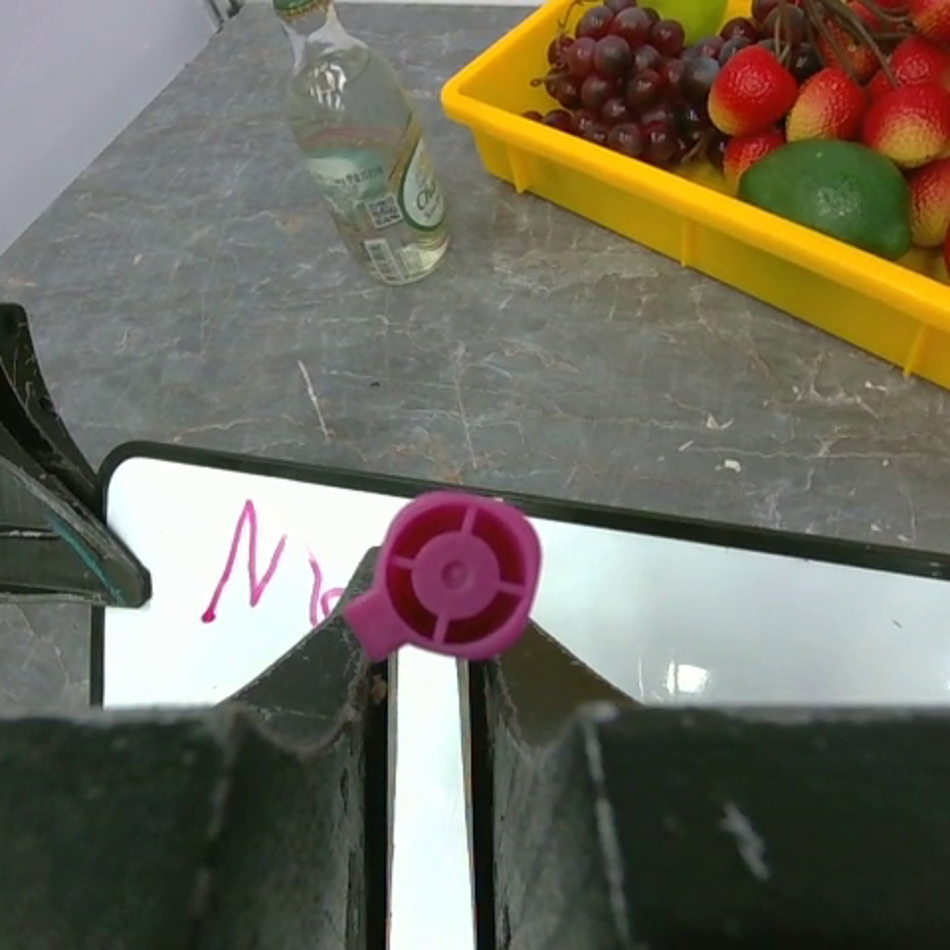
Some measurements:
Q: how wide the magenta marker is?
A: 0.016 m
